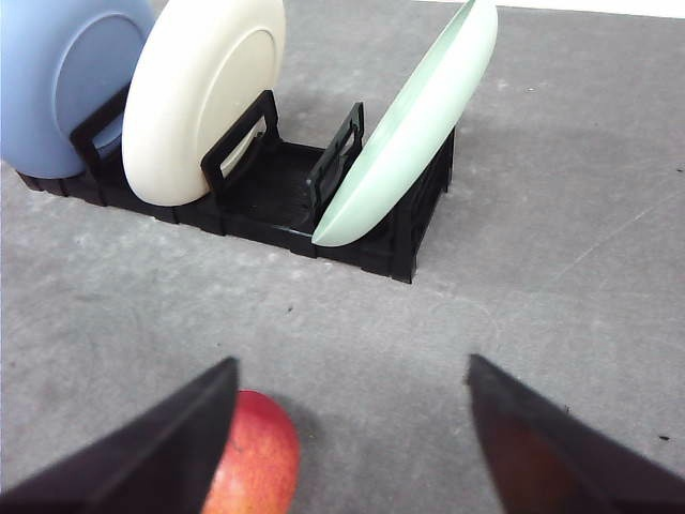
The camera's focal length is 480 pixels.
Prompt: Looking at this photo, what's the depth of point (277, 88) in m? Answer in a sentence.
Response: The camera is separated from point (277, 88) by 0.565m.

Prompt: Point (654, 265) closer than 0.8m to the lens? True or false?
Response: true

Prompt: Measured from the camera, is point (613, 259) farther than point (466, 422)? True or false?
Response: true

Prompt: Please report the distance between the lens and point (658, 303). [m] Answer in a sentence.
Response: From the look of it, point (658, 303) is 0.332m from the camera.

Prompt: Tell me if point (515, 224) is nearer to the camera than 0.6m. True or false?
Response: true

